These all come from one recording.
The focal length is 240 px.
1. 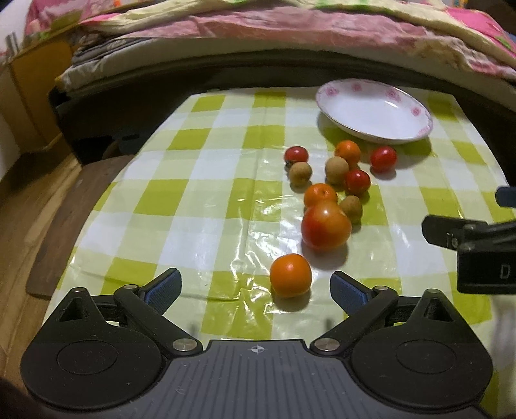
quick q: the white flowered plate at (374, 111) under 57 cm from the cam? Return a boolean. True
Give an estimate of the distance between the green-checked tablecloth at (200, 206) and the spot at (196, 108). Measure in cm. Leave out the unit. 24.3
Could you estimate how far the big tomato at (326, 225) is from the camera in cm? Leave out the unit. 19.0
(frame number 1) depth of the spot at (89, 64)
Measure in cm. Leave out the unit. 43.9
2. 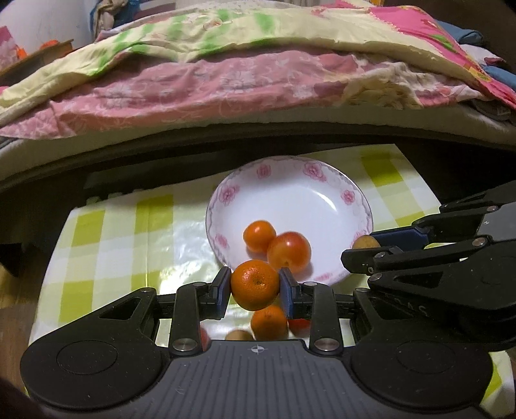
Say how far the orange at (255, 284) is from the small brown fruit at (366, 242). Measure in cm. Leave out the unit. 9.3
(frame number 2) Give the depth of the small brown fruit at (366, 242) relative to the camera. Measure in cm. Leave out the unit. 17.2
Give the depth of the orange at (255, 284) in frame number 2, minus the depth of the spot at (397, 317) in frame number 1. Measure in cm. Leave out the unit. 5.6
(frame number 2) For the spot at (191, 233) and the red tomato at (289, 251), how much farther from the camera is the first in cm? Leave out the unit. 6.7
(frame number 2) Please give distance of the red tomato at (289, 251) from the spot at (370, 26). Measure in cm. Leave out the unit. 63.8
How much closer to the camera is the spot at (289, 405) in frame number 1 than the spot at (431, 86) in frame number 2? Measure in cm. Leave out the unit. 24.3
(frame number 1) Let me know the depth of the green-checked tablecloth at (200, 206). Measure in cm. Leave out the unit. 25.8
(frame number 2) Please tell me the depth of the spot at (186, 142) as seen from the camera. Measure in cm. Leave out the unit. 32.3
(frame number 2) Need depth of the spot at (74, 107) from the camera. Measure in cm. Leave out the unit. 23.9
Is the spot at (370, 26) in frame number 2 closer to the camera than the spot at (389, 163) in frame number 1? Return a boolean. False
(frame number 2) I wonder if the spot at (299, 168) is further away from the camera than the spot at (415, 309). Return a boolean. True
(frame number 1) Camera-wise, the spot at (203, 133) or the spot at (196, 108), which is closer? spot at (203, 133)
